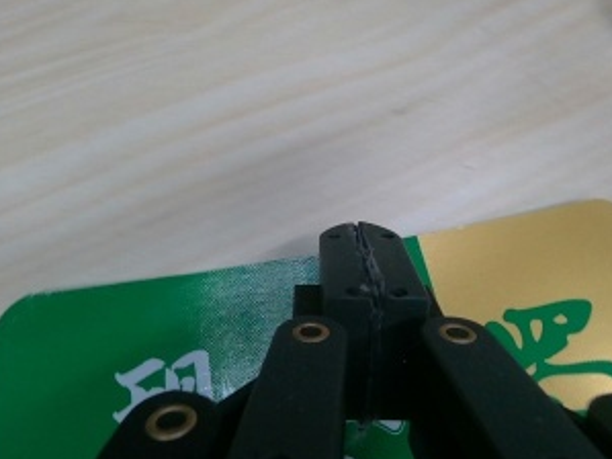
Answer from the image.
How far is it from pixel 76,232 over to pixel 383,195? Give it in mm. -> 84mm
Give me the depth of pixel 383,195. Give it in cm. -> 12.5cm
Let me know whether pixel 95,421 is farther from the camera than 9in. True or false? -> false
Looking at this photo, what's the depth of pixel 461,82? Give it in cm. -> 14.0cm
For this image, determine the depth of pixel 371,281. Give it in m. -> 0.082m
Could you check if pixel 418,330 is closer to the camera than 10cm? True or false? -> true
